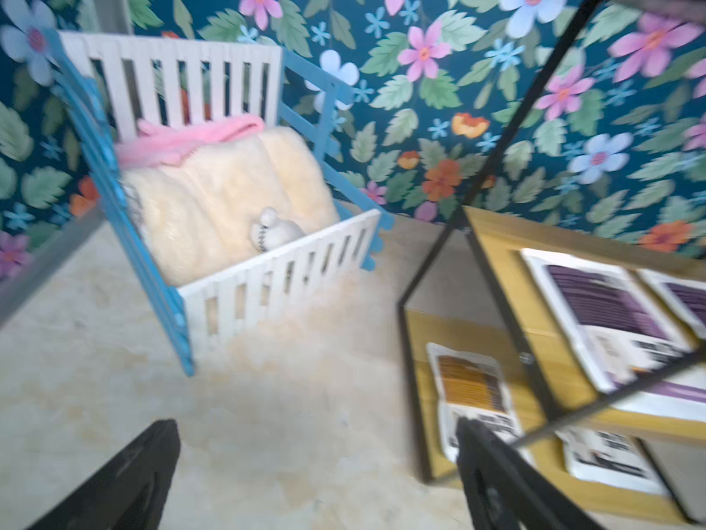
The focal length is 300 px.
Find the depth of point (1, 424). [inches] approx. 8.4 in
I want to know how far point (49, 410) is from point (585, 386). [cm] approx. 41.3 cm
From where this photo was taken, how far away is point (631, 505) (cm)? approx. 35.8 cm
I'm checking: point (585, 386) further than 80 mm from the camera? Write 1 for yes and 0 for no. 1
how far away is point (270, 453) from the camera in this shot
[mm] approx. 268 mm
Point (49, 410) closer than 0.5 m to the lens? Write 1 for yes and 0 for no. 1
